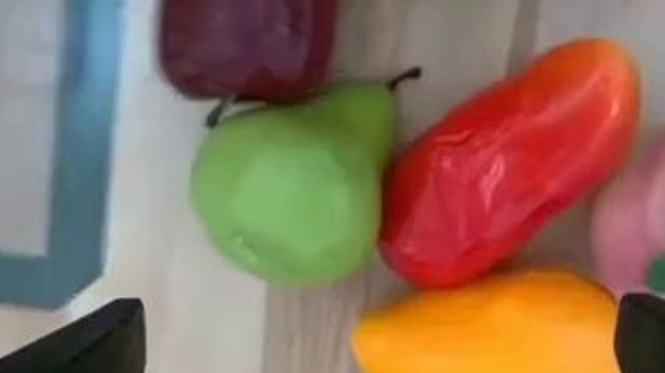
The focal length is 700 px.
### Would cropping away the right half of the photo leave the red-orange mango in it?
No

### For a narrow frame that holds only half the photo, right or left, which half should go in so the red-orange mango is excluded?
Left

